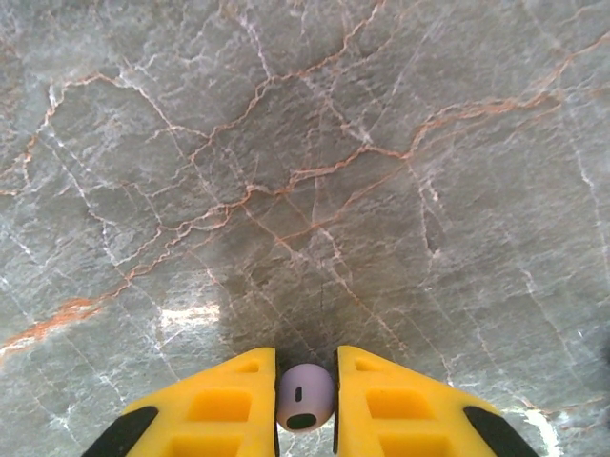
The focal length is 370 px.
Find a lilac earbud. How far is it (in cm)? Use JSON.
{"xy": [305, 396], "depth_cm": 8.3}
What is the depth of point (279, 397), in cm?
8.2
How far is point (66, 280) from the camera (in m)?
0.089
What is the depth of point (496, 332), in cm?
8.9
